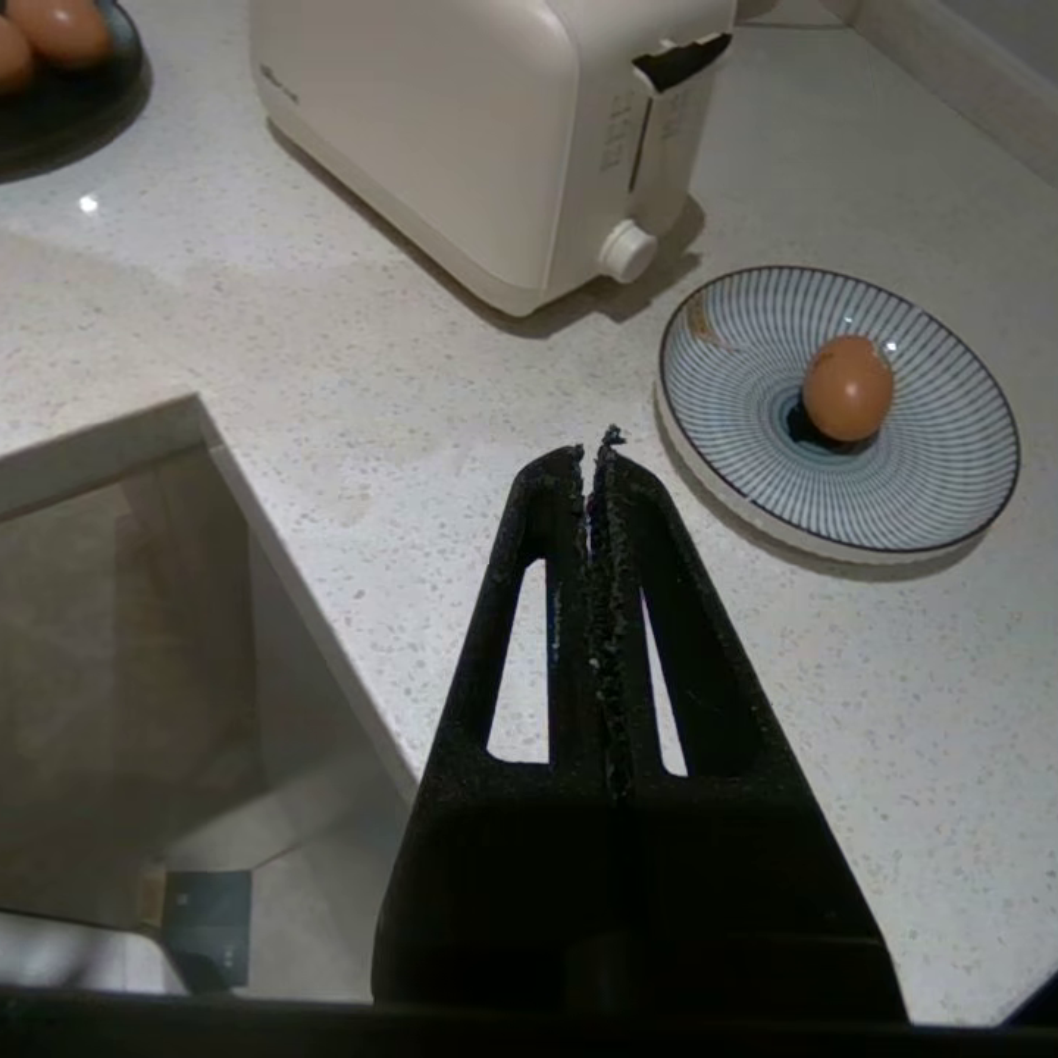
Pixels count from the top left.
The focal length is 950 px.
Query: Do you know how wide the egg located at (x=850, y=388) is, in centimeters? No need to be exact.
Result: ~4 centimeters
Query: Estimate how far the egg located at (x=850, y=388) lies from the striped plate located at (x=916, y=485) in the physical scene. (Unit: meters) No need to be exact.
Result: ~0.06 meters
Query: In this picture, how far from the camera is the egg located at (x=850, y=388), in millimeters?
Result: ~446 millimeters
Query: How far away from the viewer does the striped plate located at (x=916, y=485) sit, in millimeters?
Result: ~464 millimeters
